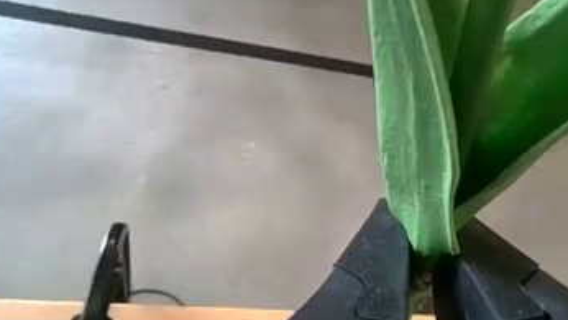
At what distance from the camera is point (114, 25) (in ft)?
6.188

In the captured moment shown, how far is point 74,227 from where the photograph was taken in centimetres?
142.4

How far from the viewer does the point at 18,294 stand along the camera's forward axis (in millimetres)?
1308

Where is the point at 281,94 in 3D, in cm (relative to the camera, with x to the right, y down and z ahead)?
(0.0, -22.3, 182.6)

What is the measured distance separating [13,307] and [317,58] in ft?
5.481

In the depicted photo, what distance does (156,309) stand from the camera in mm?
414

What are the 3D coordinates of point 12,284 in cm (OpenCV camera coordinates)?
(-58.7, 27.3, 131.8)

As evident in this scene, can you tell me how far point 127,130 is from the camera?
1626 millimetres

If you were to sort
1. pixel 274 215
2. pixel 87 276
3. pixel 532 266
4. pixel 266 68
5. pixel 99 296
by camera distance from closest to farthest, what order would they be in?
pixel 532 266 < pixel 99 296 < pixel 87 276 < pixel 274 215 < pixel 266 68

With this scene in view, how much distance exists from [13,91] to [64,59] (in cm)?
17.8

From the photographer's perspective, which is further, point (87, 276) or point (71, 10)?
point (71, 10)

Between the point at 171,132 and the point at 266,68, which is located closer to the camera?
the point at 171,132

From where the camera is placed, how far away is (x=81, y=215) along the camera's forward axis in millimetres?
1444

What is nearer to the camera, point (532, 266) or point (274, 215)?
point (532, 266)

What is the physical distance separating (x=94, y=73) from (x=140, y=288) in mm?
727

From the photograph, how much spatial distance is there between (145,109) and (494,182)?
1659mm

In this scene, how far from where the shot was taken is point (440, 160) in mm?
86

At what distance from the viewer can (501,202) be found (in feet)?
5.702

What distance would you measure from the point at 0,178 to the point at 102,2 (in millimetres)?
758

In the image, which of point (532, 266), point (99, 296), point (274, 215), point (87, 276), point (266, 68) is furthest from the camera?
point (266, 68)

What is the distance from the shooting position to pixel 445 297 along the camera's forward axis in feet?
0.277

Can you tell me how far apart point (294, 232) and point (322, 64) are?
723 mm

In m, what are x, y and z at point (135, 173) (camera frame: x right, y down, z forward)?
(-0.389, 0.033, 1.540)
